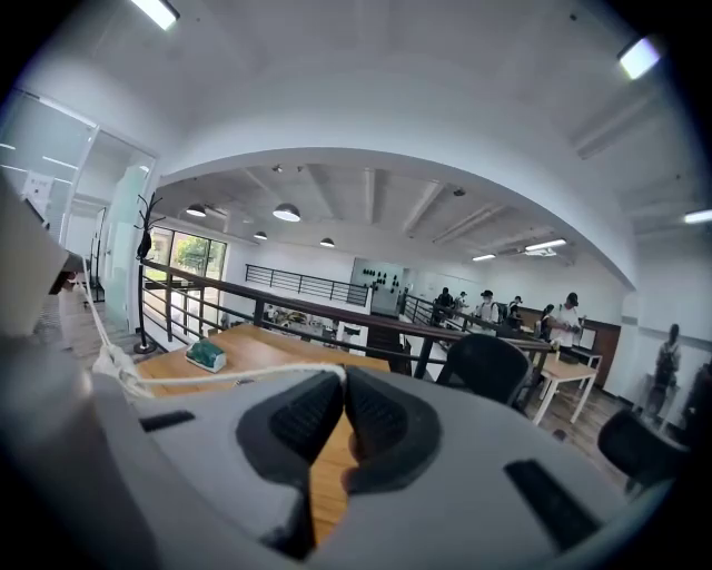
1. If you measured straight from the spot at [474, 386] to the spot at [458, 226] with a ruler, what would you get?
Approximately 5.45 meters.
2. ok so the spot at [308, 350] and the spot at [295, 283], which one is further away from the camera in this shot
The spot at [295, 283].
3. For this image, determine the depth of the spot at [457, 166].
Approximately 0.93 meters.
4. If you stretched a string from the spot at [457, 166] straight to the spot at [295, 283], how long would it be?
Approximately 6.87 meters.
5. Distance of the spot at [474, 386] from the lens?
Approximately 0.35 meters.
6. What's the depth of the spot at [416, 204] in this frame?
Approximately 4.32 meters.
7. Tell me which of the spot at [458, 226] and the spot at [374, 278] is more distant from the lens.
The spot at [374, 278].
